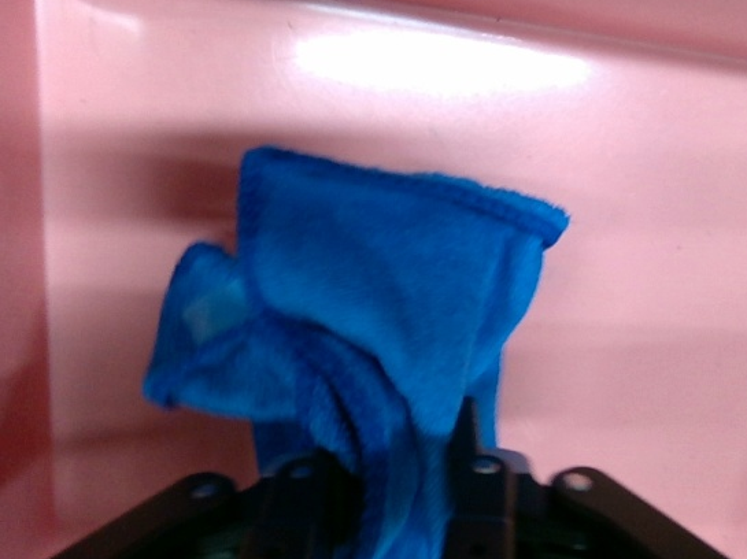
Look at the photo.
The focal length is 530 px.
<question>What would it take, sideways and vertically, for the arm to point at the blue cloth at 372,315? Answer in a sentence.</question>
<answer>Shift it 0.7cm to the left and 4.3cm up.</answer>
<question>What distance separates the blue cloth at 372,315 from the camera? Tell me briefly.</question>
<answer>About 13.1cm.</answer>
